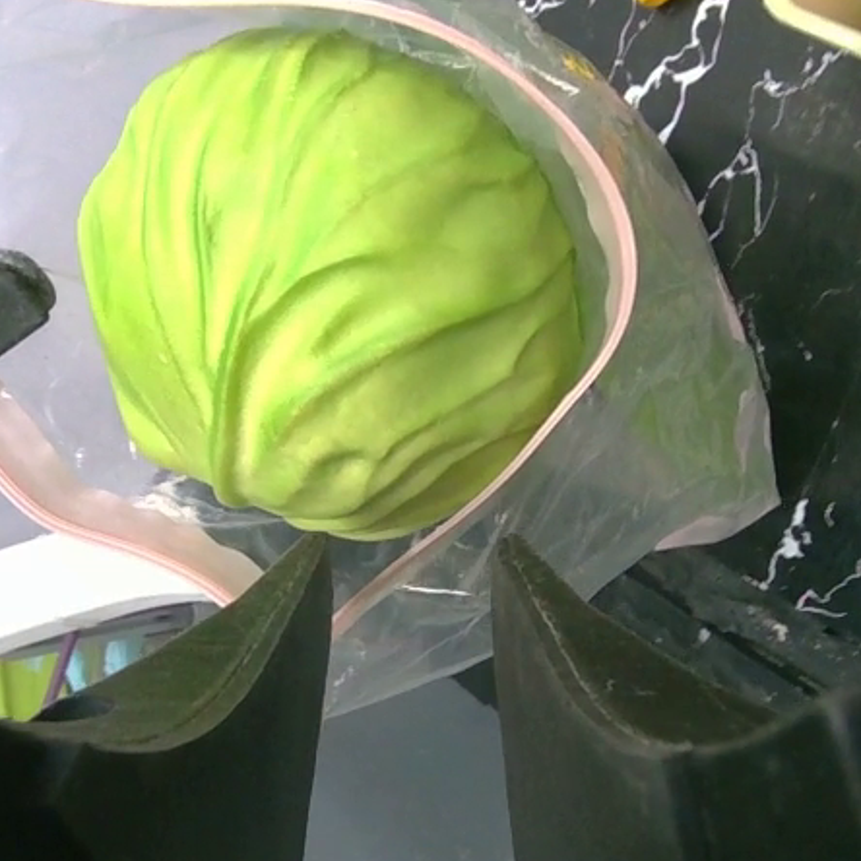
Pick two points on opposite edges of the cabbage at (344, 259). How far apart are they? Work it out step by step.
Actual size ≈ 9.7 cm
Opposite edges: (210, 484), (452, 80)
Size in the image = √((452 − 210)² + (484 − 80)²) = 471 px
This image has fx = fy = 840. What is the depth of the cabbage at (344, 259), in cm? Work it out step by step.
Distance = focal length × actual size ÷ size in the image = 840 × 9.7 ÷ 471 = 17.3 cm
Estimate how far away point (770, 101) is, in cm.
36.1
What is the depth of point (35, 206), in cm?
19.3
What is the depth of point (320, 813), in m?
0.650
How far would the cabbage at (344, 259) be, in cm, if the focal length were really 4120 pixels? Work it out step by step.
Distance = focal length × actual size ÷ size in the image = 4120 × 9.7 ÷ 471 = 84.8 cm
